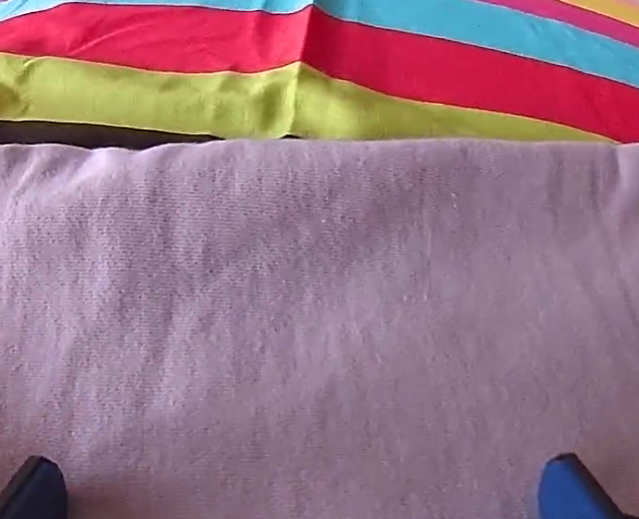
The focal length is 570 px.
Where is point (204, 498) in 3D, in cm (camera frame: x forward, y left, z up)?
(10.7, 2.3, -4.8)

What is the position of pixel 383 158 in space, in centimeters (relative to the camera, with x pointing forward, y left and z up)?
(16.6, -1.9, 3.0)

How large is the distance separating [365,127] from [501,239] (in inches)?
2.76

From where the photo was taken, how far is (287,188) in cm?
15.5

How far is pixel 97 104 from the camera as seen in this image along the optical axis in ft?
0.674

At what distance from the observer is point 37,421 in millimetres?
114

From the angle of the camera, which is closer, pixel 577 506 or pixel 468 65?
pixel 577 506

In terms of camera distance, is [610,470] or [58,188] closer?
[610,470]

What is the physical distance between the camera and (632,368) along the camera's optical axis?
0.478ft

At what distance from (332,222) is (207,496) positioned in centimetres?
7.8

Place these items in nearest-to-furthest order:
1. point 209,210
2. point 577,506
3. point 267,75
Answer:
point 577,506
point 209,210
point 267,75

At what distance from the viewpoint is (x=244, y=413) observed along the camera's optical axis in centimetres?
12.0

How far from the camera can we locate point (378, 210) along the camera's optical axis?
158 mm

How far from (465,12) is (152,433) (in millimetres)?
287

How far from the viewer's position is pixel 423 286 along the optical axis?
150 millimetres

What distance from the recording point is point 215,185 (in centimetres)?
15.2

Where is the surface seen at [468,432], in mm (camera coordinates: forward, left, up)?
(126, -35, -40)

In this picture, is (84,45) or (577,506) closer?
(577,506)

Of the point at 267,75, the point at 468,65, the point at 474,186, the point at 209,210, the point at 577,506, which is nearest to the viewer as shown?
the point at 577,506

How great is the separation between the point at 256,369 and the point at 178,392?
0.018 meters

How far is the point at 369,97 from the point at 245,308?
0.120 meters

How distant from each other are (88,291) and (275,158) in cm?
6.3

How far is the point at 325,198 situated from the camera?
156 millimetres
